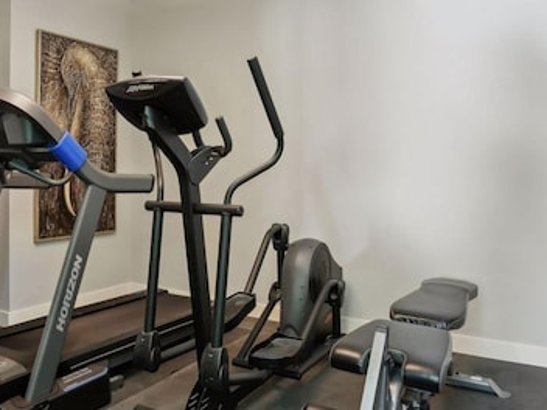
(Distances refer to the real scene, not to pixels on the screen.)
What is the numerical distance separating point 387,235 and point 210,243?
159 centimetres

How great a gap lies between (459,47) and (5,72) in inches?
131

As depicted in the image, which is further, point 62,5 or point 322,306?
point 62,5

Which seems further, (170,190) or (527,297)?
(170,190)

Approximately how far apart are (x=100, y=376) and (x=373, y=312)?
2.15m

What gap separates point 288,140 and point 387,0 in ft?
4.18

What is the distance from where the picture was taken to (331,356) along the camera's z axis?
216 centimetres

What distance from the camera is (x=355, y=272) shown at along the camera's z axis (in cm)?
412

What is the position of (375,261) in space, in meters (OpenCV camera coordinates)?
(0.74, 0.41, 4.05)

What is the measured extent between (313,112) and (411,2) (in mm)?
1052

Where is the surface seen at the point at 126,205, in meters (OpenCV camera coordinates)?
(-1.46, 0.01, 5.07)

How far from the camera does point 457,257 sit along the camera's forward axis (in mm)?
3807

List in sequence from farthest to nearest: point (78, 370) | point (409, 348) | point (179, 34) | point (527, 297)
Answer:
1. point (179, 34)
2. point (527, 297)
3. point (78, 370)
4. point (409, 348)

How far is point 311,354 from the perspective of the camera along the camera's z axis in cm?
311

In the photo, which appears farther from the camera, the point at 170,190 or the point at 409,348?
the point at 170,190

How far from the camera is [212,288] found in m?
4.79

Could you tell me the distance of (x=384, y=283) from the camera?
13.2ft

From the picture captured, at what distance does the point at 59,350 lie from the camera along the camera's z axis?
94.6 inches

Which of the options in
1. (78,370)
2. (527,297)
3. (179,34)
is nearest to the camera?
(78,370)

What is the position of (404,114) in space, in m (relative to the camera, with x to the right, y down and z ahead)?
(0.93, -0.66, 3.90)

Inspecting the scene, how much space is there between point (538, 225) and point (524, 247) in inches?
6.4

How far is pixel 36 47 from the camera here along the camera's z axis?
157 inches

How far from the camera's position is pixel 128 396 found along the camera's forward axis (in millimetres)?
2898
